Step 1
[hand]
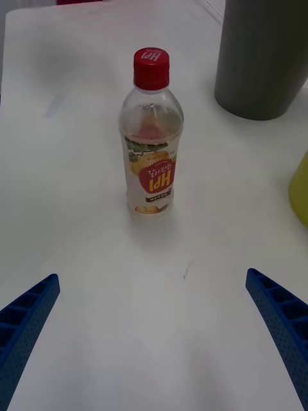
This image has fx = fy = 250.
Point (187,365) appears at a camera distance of 0.261 m.
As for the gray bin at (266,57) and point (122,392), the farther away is the gray bin at (266,57).
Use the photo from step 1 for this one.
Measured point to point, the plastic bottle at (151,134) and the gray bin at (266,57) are 0.285 m apart.
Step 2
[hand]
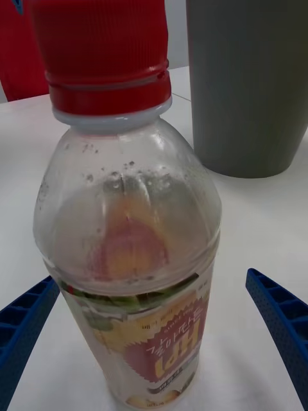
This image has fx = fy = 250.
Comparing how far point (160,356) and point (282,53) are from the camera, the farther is point (282,53).
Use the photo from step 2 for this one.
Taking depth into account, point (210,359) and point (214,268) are 0.083 m apart.
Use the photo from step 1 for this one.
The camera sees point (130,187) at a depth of 0.317 m.
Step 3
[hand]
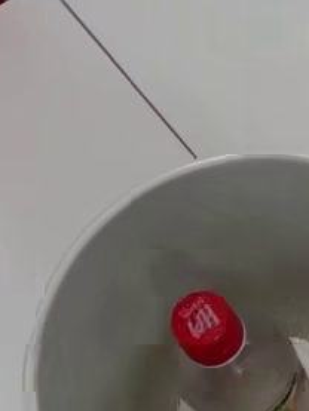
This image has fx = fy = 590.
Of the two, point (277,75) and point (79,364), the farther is point (277,75).
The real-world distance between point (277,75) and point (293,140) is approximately 0.084 m.
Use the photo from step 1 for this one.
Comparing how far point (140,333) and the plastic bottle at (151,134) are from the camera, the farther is point (140,333).
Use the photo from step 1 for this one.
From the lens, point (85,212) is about 0.361 m away.
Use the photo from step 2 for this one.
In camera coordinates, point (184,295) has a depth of 0.084 m.
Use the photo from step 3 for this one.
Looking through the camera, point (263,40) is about 0.632 m away.
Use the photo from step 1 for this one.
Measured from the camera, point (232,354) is 0.267 m away.
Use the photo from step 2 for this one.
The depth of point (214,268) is 0.246 m.
